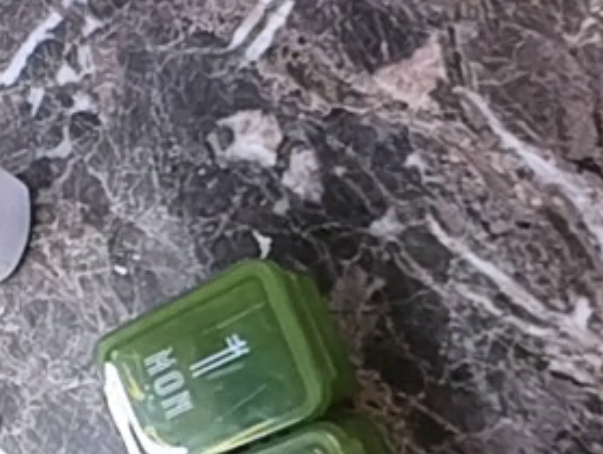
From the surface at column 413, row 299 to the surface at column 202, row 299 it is 39 millimetres.
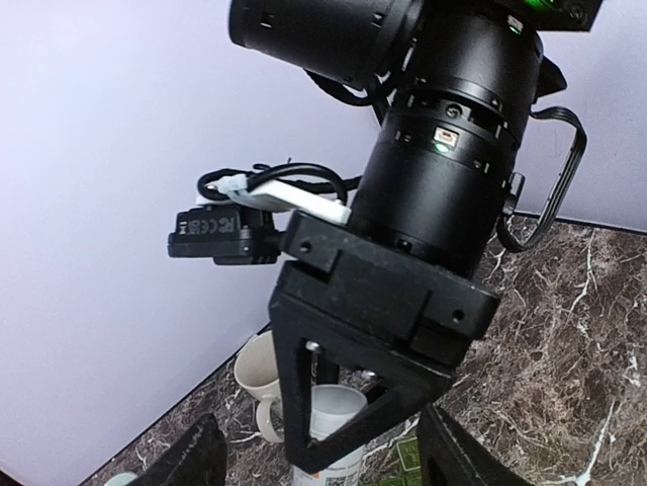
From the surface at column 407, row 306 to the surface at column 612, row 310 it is 466 millimetres.
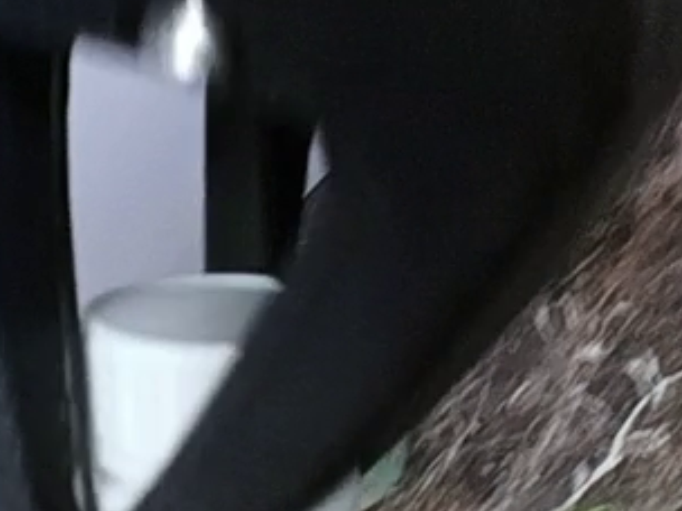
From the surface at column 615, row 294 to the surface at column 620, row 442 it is 95 millimetres.
